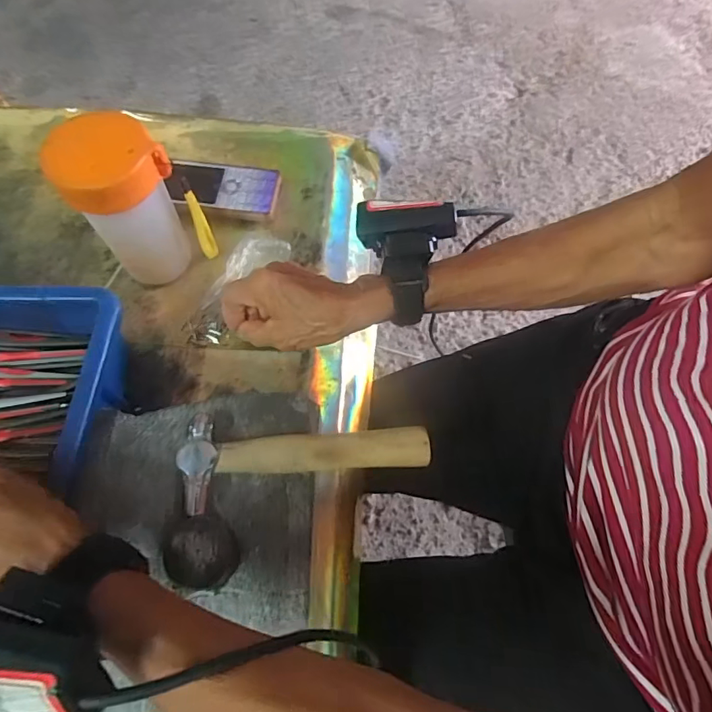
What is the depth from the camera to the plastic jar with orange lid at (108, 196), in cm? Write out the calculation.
Opposite edges: (62, 122), (189, 267)
True span parallel to the image plane ≈ 15.0 cm
Span in pixels = sqrt((189 - 62)^2 + (267 - 122)^2) = 193 px
Focal length ≈ 490 px
Depth = focal length * true span / span in pixels = 490 * 15.0 / 193 = 38.1 cm
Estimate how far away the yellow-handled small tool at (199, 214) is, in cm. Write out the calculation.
Opposite edges: (184, 176), (212, 259)
True span parallel to the image plane ≈ 7.2 cm
Span in pixels = sqrt((212 - 184)^2 + (259 - 176)^2) = 88 px
Depth = focal length * true span / span in pixels = 490 * 7.2 / 88 = 40.1 cm
